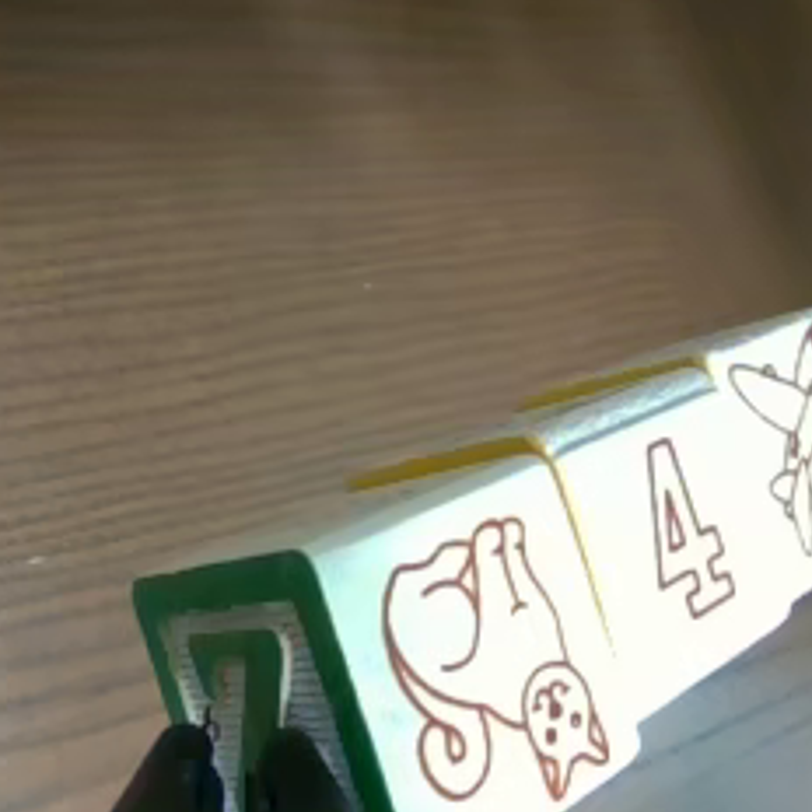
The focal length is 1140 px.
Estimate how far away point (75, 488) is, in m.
0.222
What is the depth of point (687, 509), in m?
0.115
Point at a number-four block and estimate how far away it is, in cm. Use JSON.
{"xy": [547, 572], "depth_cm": 10.2}
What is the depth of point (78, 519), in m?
0.223
